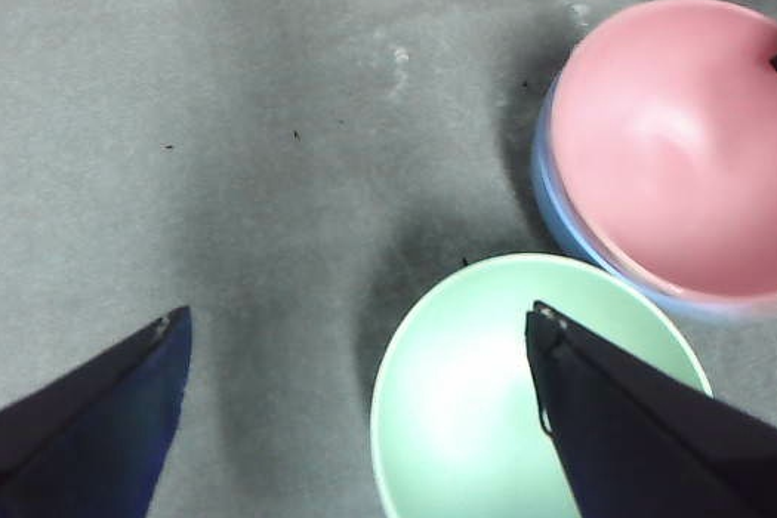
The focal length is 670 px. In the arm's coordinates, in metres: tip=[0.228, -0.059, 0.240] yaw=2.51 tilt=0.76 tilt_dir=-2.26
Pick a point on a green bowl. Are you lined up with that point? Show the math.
Green bowl: pixel (469, 471)
Going straight down, the gripper lands at: (337, 417)
Error right in the image ≈ 0.066 m
Error up in the image ≈ -0.026 m
Image right, in the arm's axes = (cos(yaw), sin(yaw)) = (cos(2.51), sin(2.51)) = (-0.807, 0.590)
Image up, in the arm's axes = (-sin(yaw), cos(yaw)) = (-0.590, -0.807)
Move = error right × image right + error up × image up = 0.066 × (-0.807, 0.590) + (-0.026) × (-0.590, -0.807) = (-0.038, 0.060) m
Goal = tip + move = (0.228, -0.059) + (-0.038, 0.060) = (0.190, 0.001) m
Distance to move = √((-0.038)² + 0.060²) = 0.071 m
Lined up (within 0.02 m)? 0.071 ≥ 0.02, so no
